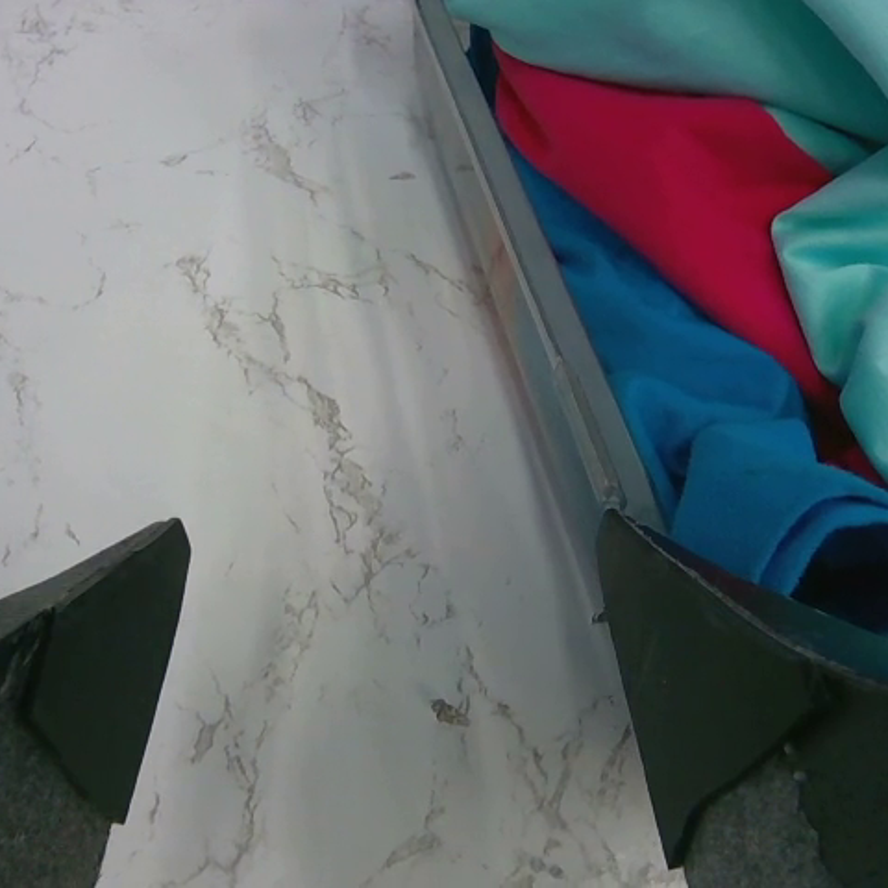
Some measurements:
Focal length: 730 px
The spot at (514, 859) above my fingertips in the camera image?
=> No.
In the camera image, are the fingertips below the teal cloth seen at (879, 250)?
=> Yes.
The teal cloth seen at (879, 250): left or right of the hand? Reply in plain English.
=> I'd say right.
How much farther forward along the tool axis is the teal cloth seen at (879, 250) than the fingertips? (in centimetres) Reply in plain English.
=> Approximately 9.8 cm.
